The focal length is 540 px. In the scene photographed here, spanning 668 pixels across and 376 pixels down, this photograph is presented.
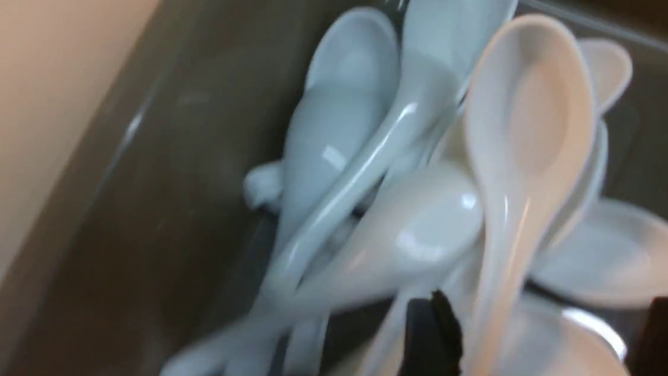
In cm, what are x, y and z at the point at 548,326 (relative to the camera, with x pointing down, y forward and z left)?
(5.4, 21.0, -8.4)

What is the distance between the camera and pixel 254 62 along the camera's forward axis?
0.230 metres

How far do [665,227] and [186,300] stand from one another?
0.640ft

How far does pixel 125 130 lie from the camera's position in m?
0.192

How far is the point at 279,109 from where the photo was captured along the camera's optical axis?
9.86 inches

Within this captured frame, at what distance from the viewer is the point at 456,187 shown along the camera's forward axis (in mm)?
195

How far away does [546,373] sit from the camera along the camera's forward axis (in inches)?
8.07

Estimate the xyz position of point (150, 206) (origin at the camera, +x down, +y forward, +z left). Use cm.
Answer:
(0.7, 20.9, 7.0)

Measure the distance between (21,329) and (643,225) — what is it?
0.223 m

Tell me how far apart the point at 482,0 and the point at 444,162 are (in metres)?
0.081

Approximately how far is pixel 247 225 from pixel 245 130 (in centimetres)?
4.4

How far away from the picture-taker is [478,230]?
192 millimetres

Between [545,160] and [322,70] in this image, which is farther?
[322,70]

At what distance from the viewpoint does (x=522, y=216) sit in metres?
0.174

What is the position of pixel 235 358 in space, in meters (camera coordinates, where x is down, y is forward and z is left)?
(0.070, 0.221, 0.040)

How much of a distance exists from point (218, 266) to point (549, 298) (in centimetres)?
14.2

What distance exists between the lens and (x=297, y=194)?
0.214 metres

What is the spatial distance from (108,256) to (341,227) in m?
0.086

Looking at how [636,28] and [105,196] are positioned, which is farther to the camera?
[636,28]

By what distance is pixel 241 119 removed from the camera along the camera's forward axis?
0.236 metres
